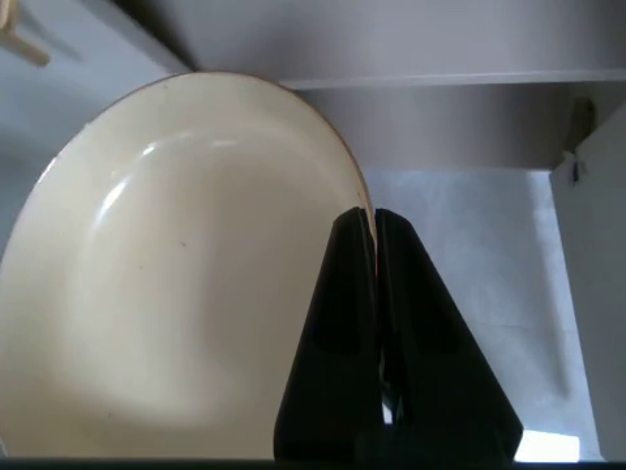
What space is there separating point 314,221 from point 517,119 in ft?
1.919

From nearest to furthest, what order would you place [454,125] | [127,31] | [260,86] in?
[260,86] → [127,31] → [454,125]

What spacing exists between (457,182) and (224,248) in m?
0.663

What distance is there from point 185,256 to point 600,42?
36.9 centimetres

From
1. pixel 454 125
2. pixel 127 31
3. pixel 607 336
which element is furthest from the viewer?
pixel 454 125

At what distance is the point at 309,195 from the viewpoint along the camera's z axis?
0.539 ft

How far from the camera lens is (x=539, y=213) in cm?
71.8

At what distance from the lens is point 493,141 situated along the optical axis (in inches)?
25.16

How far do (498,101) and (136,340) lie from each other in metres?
0.633

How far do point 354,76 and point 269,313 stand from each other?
0.933 ft

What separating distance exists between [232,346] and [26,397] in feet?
0.244

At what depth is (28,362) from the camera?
0.166 meters

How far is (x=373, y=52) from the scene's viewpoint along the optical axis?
0.382 metres

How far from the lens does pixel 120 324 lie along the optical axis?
0.182 meters

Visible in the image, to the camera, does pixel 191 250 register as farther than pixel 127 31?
No

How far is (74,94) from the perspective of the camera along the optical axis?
0.383m

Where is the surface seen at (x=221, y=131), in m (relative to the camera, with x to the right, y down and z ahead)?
(-0.037, -0.042, 0.175)

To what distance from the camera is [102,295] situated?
18.3cm

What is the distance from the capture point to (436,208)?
2.520ft

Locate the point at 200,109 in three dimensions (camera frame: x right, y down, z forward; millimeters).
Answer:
(-44, -49, 170)

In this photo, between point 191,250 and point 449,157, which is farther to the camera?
point 449,157

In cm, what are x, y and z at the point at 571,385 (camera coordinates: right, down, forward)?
(42.3, 24.6, 66.8)

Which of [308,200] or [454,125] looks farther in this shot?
[454,125]
